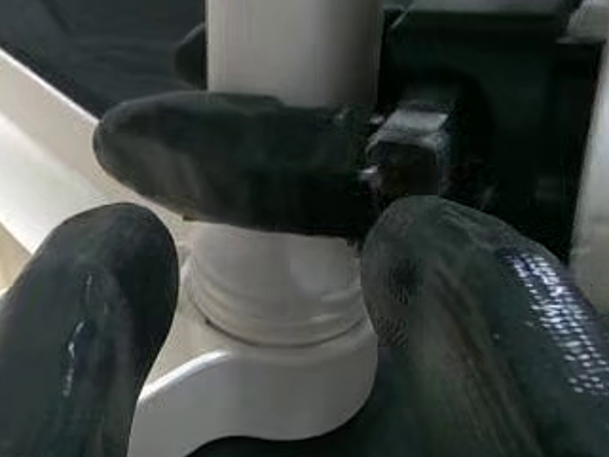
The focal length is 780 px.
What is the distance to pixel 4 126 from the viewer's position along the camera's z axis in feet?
0.89

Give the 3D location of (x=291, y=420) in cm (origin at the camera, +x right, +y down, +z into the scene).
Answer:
(-0.3, 4.4, 18.2)

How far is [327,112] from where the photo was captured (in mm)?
134

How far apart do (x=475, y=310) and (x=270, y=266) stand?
0.09 m

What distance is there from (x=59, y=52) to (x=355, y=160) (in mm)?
260

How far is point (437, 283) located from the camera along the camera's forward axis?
0.260 feet

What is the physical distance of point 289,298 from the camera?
0.17 metres

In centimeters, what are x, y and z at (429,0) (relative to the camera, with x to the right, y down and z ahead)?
(2.2, -4.0, 14.1)

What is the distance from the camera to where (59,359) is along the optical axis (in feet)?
0.20

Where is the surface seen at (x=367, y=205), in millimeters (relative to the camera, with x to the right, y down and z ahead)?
(10, -4, 125)

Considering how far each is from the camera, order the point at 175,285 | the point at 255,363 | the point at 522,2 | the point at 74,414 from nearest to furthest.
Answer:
the point at 74,414
the point at 175,285
the point at 522,2
the point at 255,363

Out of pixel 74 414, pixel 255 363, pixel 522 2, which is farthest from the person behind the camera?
pixel 255 363

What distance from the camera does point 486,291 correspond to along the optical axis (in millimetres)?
72

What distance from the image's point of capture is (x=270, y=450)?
181 mm

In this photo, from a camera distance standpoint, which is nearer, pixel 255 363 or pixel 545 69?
pixel 545 69

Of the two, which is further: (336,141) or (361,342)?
(361,342)

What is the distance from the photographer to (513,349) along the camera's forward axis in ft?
0.22

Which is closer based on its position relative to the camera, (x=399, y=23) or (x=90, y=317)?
(x=90, y=317)

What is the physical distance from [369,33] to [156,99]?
4.1 centimetres

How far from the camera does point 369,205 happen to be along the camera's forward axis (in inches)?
4.92
